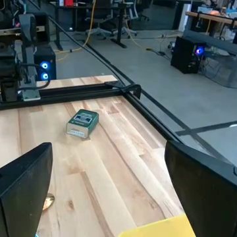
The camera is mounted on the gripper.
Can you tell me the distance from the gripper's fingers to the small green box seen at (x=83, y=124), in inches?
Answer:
16.8
